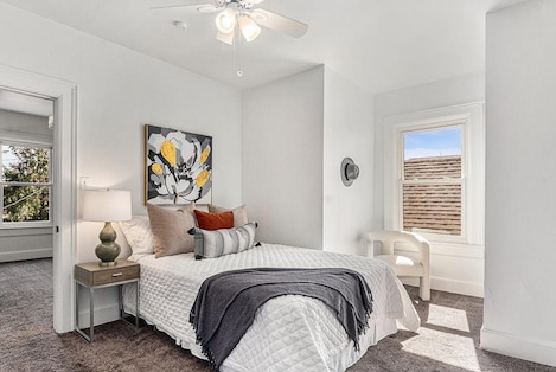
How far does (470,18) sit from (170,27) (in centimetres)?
252

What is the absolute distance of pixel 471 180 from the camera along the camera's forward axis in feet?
13.6

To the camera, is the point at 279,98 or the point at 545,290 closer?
the point at 545,290

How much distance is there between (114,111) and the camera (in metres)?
3.17

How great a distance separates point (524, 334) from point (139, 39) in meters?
4.04

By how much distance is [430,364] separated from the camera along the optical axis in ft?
7.68

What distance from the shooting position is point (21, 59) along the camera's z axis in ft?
8.56

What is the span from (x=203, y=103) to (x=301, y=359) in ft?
10.5

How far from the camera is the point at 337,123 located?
3987mm

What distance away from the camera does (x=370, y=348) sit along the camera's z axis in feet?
8.40

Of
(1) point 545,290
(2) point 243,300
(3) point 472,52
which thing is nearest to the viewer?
(2) point 243,300

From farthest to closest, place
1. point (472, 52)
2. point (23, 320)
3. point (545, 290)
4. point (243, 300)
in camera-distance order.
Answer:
point (472, 52)
point (23, 320)
point (545, 290)
point (243, 300)

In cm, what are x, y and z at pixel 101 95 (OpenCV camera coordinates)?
(-167, -85, 309)

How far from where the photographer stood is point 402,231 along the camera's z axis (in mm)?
4509

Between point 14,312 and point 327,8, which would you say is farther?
point 14,312

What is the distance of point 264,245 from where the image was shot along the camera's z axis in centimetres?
360

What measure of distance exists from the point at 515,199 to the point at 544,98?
747 millimetres

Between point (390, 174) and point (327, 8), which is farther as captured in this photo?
point (390, 174)

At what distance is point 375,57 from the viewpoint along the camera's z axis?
3.63m

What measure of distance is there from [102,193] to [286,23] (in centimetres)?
196

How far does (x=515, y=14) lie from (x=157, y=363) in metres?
3.69

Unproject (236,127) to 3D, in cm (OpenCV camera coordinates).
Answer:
(-57, -79, 449)

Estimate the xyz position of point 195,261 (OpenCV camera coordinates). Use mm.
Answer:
(-709, 642, 2773)
